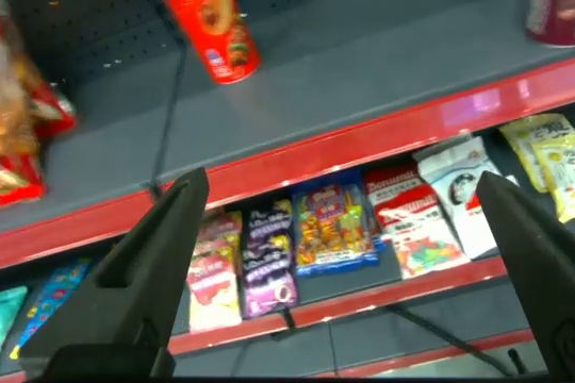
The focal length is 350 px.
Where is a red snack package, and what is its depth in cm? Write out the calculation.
Pixel: (209, 17)
Edges: (195, 46), (242, 19)
Size in pixels = sqrt((242 - 195)**2 + (46 - 19)**2) = 54 px
Physical size ~ 6.3 cm
Depth = focal length * physical size / size in pixels = 350 * 6.3 / 54 = 40.8 cm
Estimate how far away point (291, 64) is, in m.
0.432
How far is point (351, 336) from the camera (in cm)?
100.1
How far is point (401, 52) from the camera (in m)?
0.383
